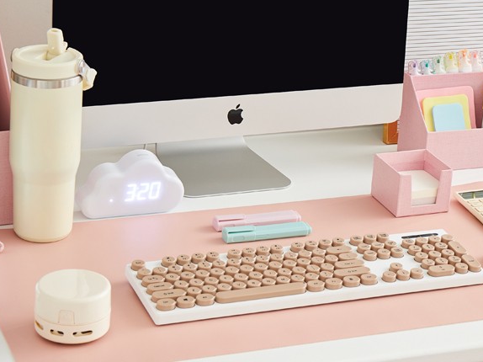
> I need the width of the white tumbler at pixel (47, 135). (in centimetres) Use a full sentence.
Width-wise, the white tumbler at pixel (47, 135) comes in at 9.1 centimetres.
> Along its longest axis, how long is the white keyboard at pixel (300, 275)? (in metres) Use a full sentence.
The true length of the white keyboard at pixel (300, 275), not its pixel size, is 0.423 metres.
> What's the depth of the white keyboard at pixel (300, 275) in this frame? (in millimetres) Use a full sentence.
From the viewpoint of this photo, the white keyboard at pixel (300, 275) is 1928 millimetres away.
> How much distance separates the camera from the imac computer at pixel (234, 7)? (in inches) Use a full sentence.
Looking through the camera, the imac computer at pixel (234, 7) is about 84.9 inches away.
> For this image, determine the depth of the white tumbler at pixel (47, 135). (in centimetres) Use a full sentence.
The white tumbler at pixel (47, 135) sits 198.4 centimetres from the camera.
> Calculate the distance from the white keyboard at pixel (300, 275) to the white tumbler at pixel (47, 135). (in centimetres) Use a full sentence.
The white tumbler at pixel (47, 135) lies at a distance from the white keyboard at pixel (300, 275) of about 37.0 centimetres.
